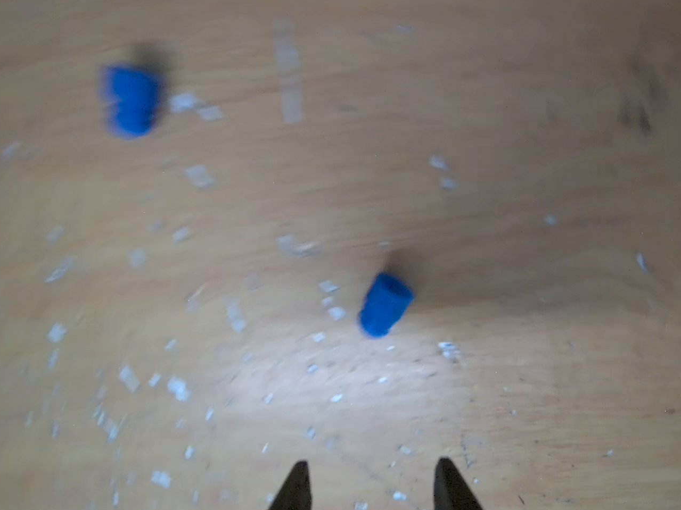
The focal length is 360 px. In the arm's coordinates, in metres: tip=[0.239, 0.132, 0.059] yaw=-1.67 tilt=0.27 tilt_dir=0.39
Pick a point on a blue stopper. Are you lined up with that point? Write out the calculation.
Blue stopper: pixel (388, 298)
Going straight down, the gripper lands at: (383, 378)
Error right in the image ≈ 0.002 m
Error up in the image ≈ 0.035 m
Image right, in the arm's axes = (cos(yaw), sin(yaw)) = (cos(-1.67), sin(-1.67)) = (-0.099, -0.995)
Image up, in the arm's axes = (-sin(yaw), cos(yaw)) = (0.995, -0.099)
Move = error right × image right + error up × image up = 0.002 × (-0.099, -0.995) + 0.035 × (0.995, -0.099) = (0.035, -0.005) m
Goal = tip + move = (0.239, 0.132) + (0.035, -0.005) = (0.274, 0.127) m
Length of the move = √(0.035² + (-0.005)²) = 0.035 m
Lined up (within 0.02 m)? 0.035 ≥ 0.02, so no
